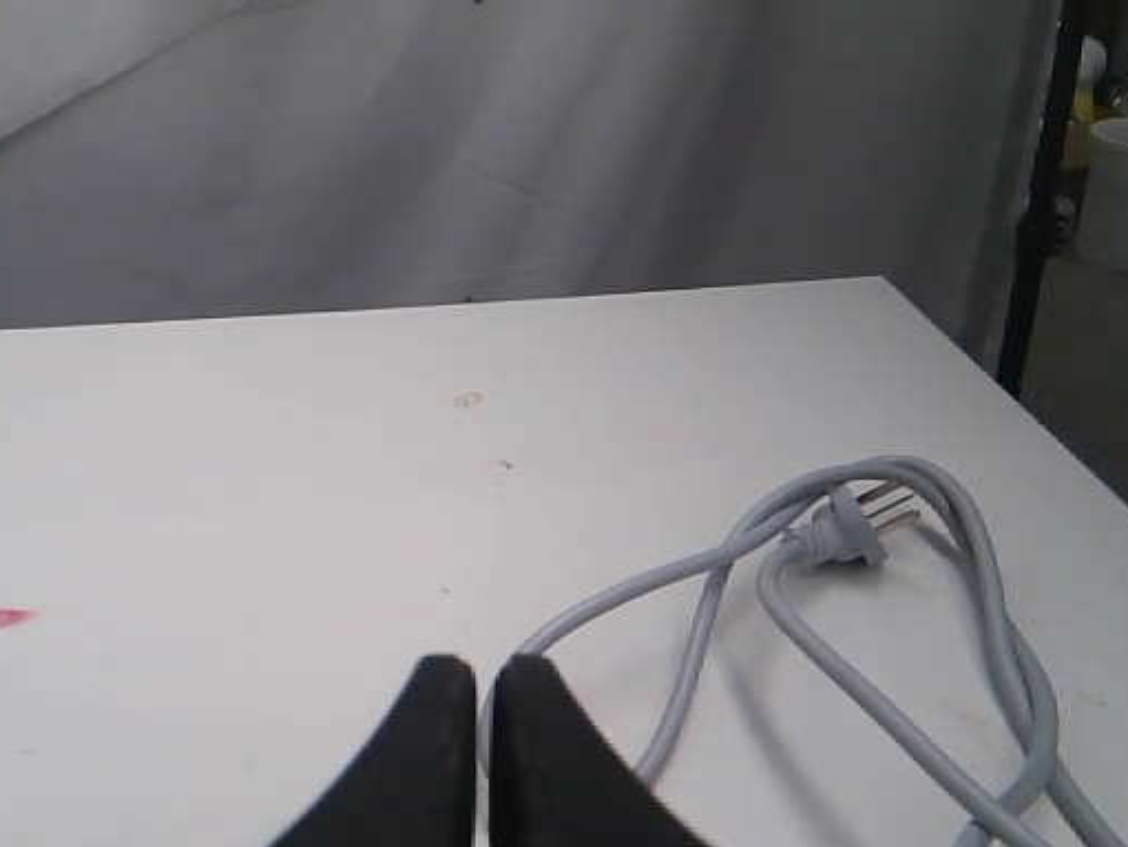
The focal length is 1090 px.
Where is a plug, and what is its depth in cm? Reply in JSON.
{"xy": [848, 529], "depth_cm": 41.8}
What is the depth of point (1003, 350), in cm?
107.4
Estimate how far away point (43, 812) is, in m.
0.35
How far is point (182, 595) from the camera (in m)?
0.44
